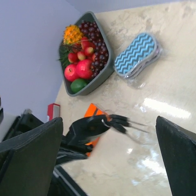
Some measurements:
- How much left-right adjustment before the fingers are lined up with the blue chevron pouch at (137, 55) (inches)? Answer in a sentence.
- The side-to-side move that centers the gripper on the blue chevron pouch at (137, 55) is 3.3 inches to the right.
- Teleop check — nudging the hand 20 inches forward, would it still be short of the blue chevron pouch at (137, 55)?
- no
